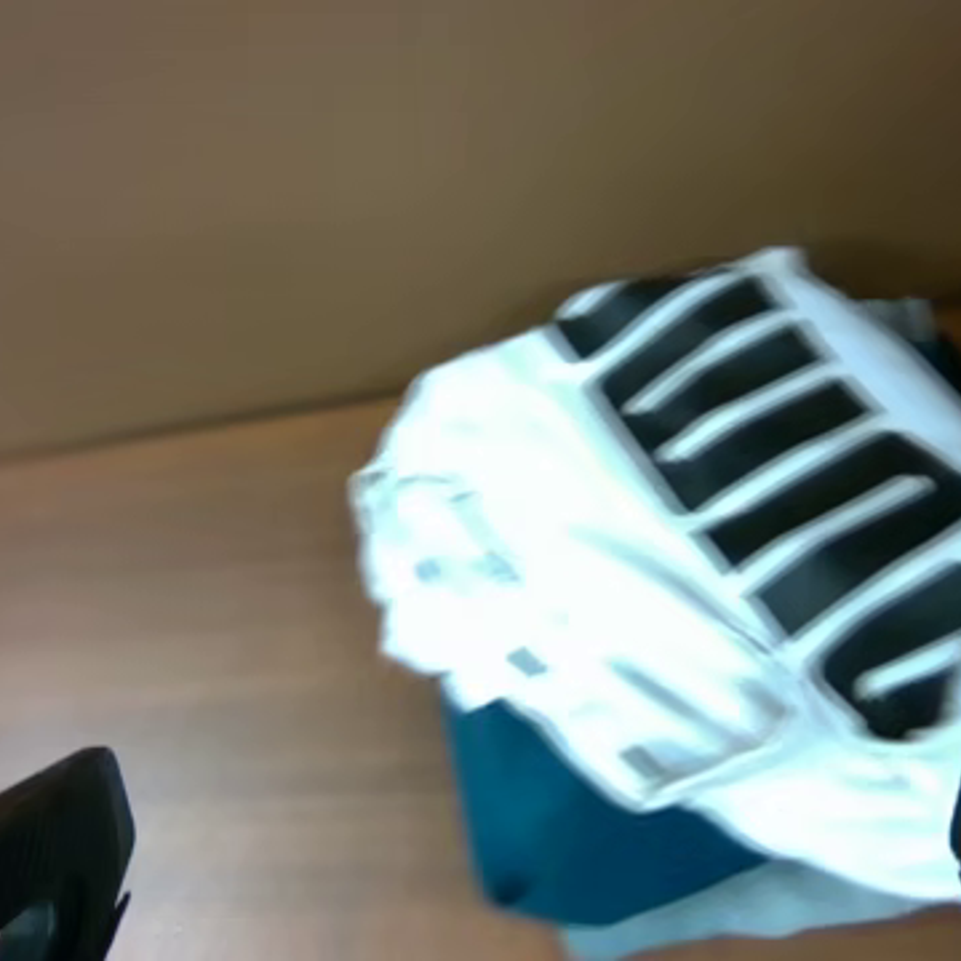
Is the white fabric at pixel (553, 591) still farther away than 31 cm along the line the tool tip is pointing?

no

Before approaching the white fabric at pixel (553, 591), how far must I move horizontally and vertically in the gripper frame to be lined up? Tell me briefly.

You'd move 0.4 cm to the left and 10.5 cm down.

